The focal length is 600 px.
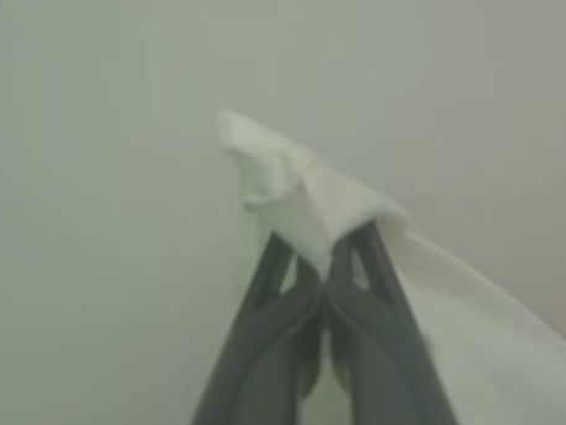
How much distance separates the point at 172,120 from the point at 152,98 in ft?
0.039

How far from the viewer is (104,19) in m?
0.246

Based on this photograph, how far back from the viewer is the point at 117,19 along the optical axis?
24.5 cm

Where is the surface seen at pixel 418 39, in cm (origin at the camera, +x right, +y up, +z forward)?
(5.4, 7.0, 23.5)

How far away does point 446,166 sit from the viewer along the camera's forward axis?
0.825 ft

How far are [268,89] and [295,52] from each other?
19 mm

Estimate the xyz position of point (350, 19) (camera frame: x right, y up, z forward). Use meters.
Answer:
(0.027, 0.078, 0.236)

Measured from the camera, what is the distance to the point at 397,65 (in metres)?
0.240

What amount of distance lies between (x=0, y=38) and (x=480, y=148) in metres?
0.203

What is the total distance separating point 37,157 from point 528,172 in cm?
21.1

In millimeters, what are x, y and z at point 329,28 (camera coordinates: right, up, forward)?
(19, 75, 238)

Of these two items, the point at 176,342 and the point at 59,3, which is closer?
the point at 59,3

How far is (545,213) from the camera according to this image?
0.254 m

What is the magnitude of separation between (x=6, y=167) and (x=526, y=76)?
0.224 metres

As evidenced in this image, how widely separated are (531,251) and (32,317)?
0.754 feet

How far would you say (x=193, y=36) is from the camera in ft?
0.802

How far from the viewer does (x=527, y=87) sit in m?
0.237

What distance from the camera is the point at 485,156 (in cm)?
24.8

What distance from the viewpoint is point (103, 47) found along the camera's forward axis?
249mm
